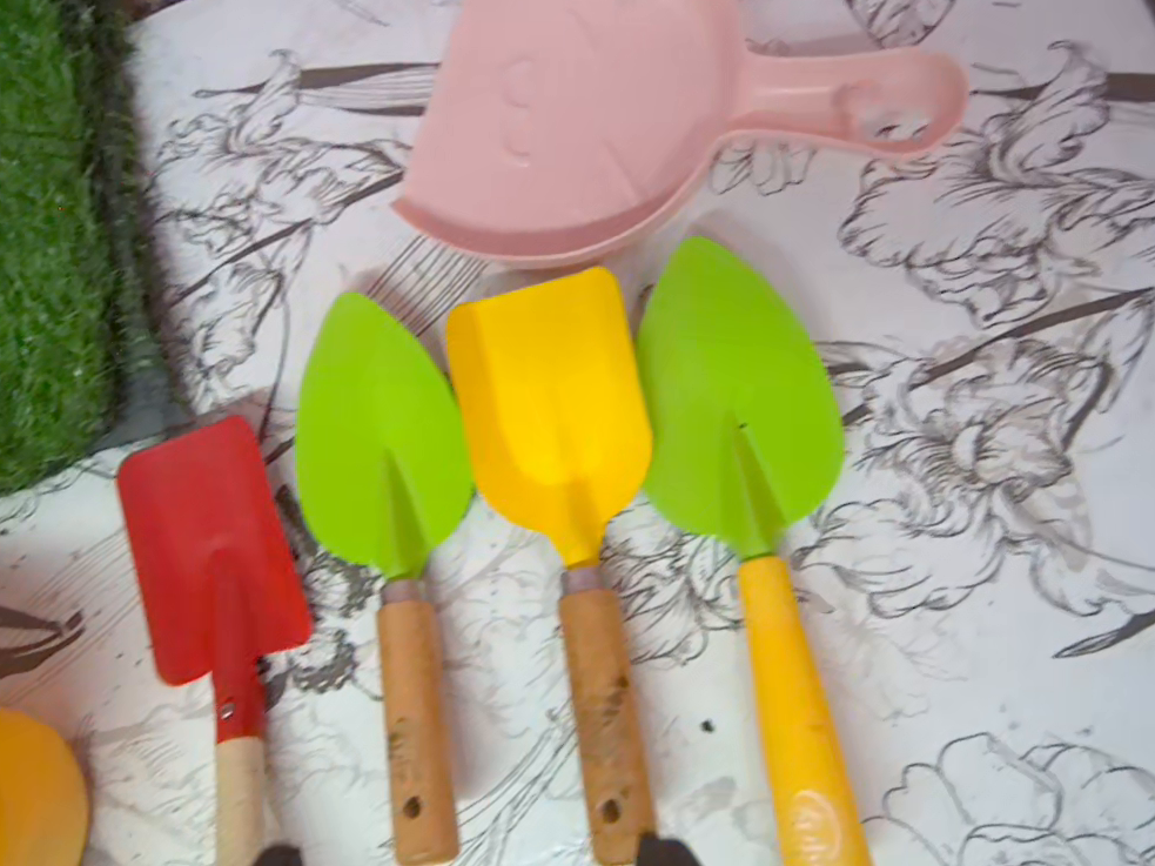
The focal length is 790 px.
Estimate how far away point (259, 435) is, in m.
0.34
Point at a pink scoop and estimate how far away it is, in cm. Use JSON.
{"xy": [603, 78], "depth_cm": 33.2}
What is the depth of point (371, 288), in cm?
34.0
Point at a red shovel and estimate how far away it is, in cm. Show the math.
Location: (227, 611)
Opposite edges: (161, 676), (308, 638)
Span in the image = sqrt((308 - 161)**2 + (676 - 638)**2) = 152 px
Physical span ~ 6.3 cm
Distance from the camera = focal length * physical span / span in the image = 790 * 6.3 / 152 = 32.7 cm
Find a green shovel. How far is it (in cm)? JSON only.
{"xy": [384, 478], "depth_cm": 31.2}
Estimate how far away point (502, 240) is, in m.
0.33
